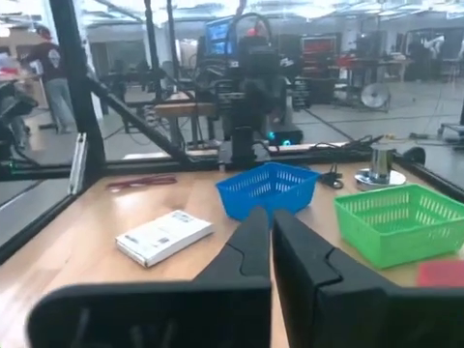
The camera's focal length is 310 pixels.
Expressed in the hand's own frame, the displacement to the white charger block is 134 mm left, 190 mm down and 294 mm forward.
